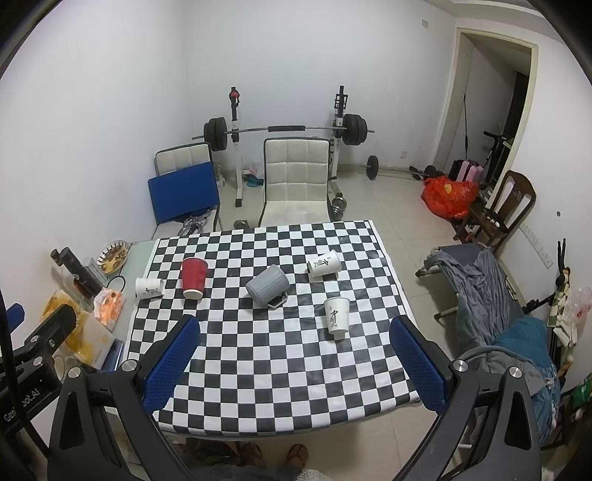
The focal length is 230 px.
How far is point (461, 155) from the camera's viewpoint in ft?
8.37

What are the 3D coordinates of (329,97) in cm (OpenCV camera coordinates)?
(35.8, -160.7, 197.2)

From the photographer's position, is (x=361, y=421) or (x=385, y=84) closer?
(x=361, y=421)

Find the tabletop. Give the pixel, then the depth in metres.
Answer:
(281, 392), 0.490 metres

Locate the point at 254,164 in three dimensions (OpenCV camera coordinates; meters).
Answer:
(-0.443, -0.957, 2.358)

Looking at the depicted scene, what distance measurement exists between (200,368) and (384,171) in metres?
2.97

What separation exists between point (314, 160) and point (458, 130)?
2614 millimetres

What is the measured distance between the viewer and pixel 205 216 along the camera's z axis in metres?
1.40

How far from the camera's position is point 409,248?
1.84 m

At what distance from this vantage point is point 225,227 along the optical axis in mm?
1950

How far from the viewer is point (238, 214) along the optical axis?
208.4 centimetres

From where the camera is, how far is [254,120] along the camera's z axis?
2053mm

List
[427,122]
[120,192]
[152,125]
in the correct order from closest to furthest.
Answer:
[120,192] → [152,125] → [427,122]

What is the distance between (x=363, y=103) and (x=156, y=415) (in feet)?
9.43

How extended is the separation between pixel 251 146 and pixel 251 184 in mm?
427

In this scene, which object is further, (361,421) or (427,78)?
(427,78)

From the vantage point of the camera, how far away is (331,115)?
7.007 feet

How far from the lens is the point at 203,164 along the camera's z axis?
4.260ft
